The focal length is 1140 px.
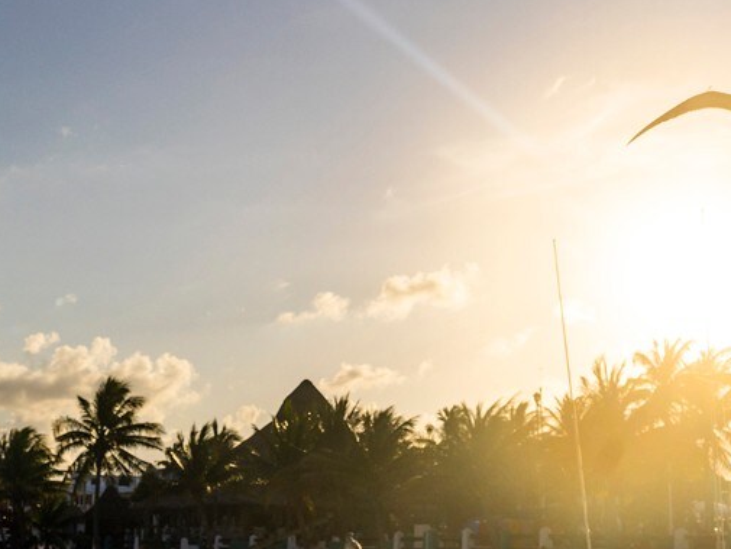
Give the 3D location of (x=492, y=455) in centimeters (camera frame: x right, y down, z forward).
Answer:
(589, 833, 5265)

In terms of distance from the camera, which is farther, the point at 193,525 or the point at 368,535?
the point at 193,525

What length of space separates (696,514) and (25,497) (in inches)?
1908

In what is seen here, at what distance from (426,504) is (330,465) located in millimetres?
5941

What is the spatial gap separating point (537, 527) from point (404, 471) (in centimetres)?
752

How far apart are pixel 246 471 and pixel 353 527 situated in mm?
6010

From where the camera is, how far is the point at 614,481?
47.6 m

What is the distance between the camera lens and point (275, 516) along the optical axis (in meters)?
67.7

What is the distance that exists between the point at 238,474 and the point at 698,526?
1248 inches

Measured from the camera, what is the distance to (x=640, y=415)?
138 ft

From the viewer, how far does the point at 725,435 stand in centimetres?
4632

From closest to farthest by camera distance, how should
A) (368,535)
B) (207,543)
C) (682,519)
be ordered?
(682,519), (368,535), (207,543)

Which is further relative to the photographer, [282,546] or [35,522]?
[35,522]

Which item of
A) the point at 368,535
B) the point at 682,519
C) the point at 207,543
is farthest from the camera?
the point at 207,543

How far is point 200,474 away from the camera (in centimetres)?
6473

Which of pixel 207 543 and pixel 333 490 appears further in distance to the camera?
pixel 207 543

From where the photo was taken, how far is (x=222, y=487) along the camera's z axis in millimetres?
65614

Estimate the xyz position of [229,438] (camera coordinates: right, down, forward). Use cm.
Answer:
(-814, 979, 6879)

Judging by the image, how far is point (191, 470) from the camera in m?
64.9

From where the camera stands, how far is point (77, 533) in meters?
80.6

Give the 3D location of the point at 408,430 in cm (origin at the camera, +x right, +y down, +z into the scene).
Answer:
(212, 754, 5526)

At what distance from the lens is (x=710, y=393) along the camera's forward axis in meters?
7.06

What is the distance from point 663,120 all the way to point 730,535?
29.4 meters
